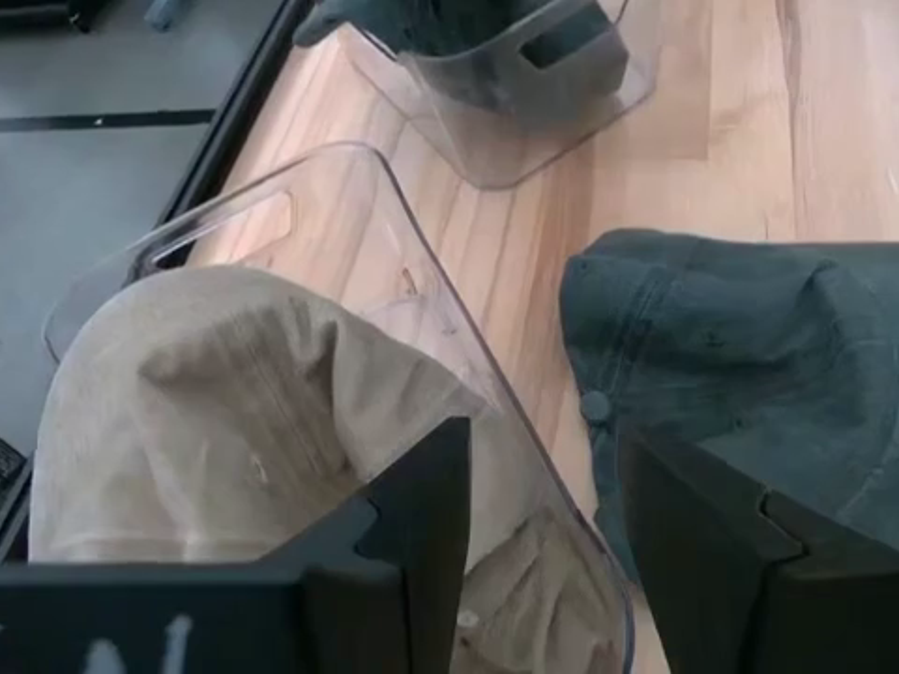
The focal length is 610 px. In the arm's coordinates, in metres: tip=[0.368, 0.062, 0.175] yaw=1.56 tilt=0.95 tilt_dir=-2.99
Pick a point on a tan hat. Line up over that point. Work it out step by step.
Tan hat: pixel (206, 422)
Going straight down, the gripper lands at: (606, 597)
Offset right in the image ≈ -0.106 m
Offset up in the image ≈ 0.034 m
Image right, in the arm's axes = (cos(yaw), sin(yaw)) = (cos(1.56), sin(1.56)) = (0.011, 1.000)
Image up, in the arm's axes = (-sin(yaw), cos(yaw)) = (-1.000, 0.011)
Move = offset right · image right + offset up · image up = -0.106 · (0.011, 1.000) + 0.034 · (-1.000, 0.011) = (-0.035, -0.106) m
Target = tip + move = (0.368, 0.062) + (-0.035, -0.106) = (0.333, -0.044) m
Length of the move = √((-0.035)² + (-0.106)²) = 0.112 m
Lined up before moving (within 0.02 m)? 0.112 ≥ 0.02, so no
